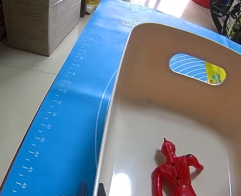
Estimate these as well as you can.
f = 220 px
By my estimate, the table seen at column 60, row 119 is 269 millimeters from the camera.
The handle cutout seen at column 192, row 68 is at a depth of 402 millimeters.
The scene depth at point column 83, row 59 is 352 millimeters.
Point column 1, row 181 is at a depth of 592 millimeters.
Seen from the camera, point column 54, row 38 lies at a depth of 1005 millimeters.
Between point column 36, row 122 and point column 48, row 187, the greater distance from the camera belongs to point column 36, row 122.
